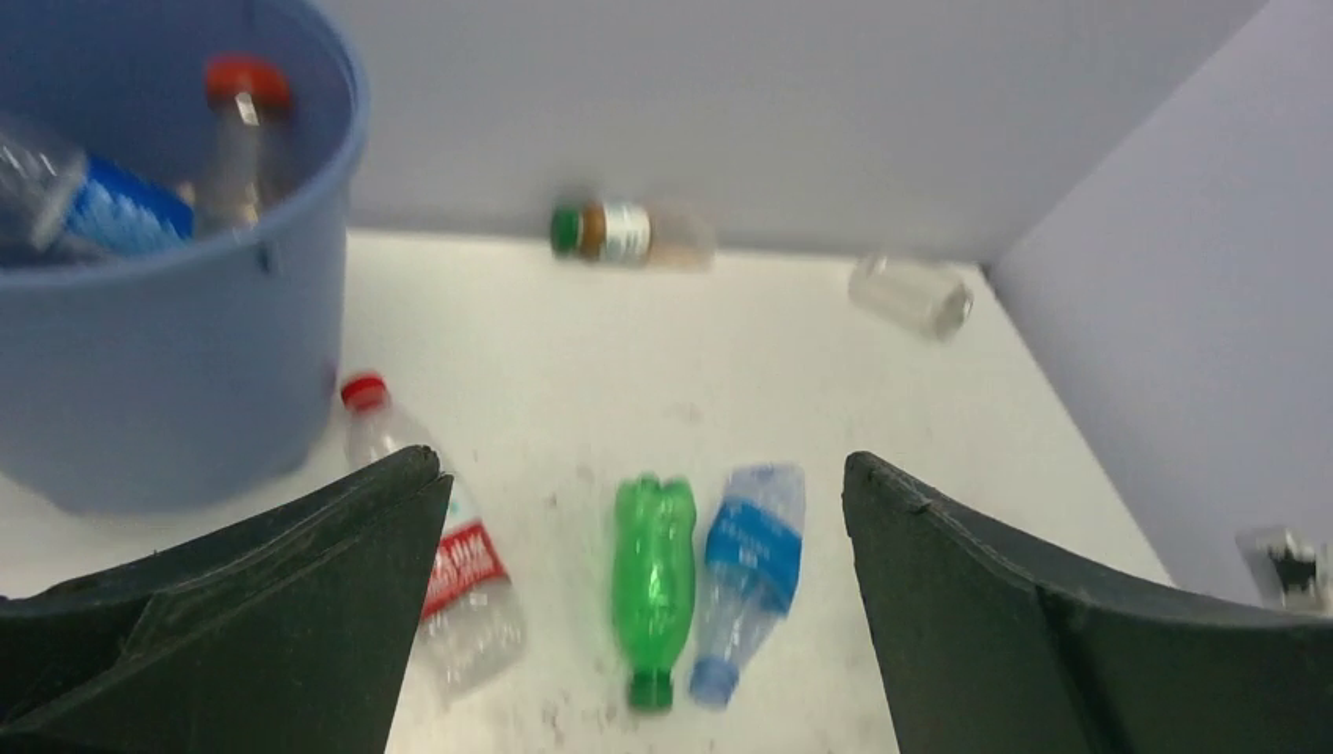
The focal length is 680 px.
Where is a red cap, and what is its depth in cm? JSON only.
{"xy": [242, 74], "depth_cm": 36.2}
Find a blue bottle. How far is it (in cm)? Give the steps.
Location: (752, 550)
Opposite edges: (738, 682), (762, 465)
Apparent span = sqrt((762 - 738)^2 + (682 - 465)^2) = 218 px
True span: about 17.4 cm
Depth = focal length * true span / apparent span = 680 * 17.4 / 218 = 54.3 cm
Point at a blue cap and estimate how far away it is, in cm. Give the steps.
Location: (714, 676)
Opposite edges: (705, 706), (721, 658)
Apparent span = sqrt((721 - 705)^2 + (706 - 658)^2) = 51 px
True span: about 3.4 cm
Depth = focal length * true span / apparent span = 680 * 3.4 / 51 = 45.3 cm
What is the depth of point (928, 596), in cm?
9.9
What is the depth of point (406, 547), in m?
0.127
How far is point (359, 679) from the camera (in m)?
0.108
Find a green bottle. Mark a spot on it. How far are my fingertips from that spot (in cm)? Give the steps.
Where the fingertips would meet: pixel (639, 462), depth: about 14.9 cm
Green bottle: pixel (654, 506), depth: about 49.4 cm
Forward = object depth - fingertip depth = 49.4 - 14.9 = 34.5 cm
Right of the fingertips: about -0.1 cm
Down from the fingertips: about 7.1 cm
Total distance = sqrt(forward^2 + right^2 + down^2) = sqrt(34.5^2 + (-0.1)^2 + 7.1^2) = 35.2 cm
